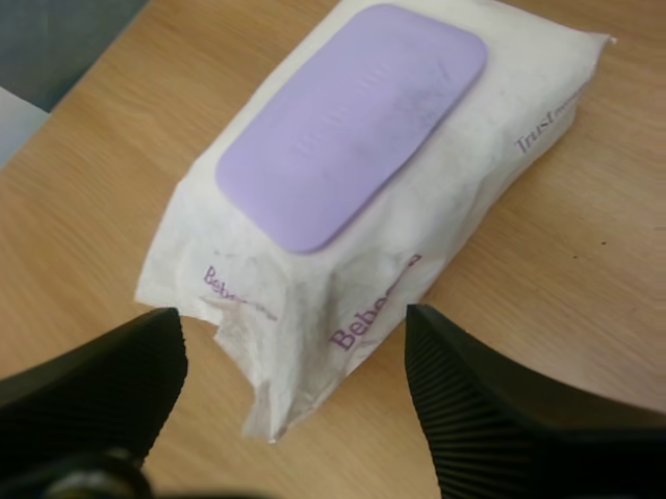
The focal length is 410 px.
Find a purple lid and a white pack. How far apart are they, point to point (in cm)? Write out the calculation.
Purple lid: pixel (348, 120), depth ~ 15.8 cm
White pack: pixel (302, 317), depth ~ 15.0 cm
Offset in the image plane ~ 7.8 cm
Depth offset = 15.8 - 15.0 = 0.8 cm
Straight-line distance = sqrt(offset in the image plane**2 + depth offset**2) = sqrt(7.8**2 + 0.8**2) = 7.8 cm
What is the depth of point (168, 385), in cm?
11.0
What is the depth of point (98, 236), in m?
0.277
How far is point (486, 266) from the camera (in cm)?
20.3
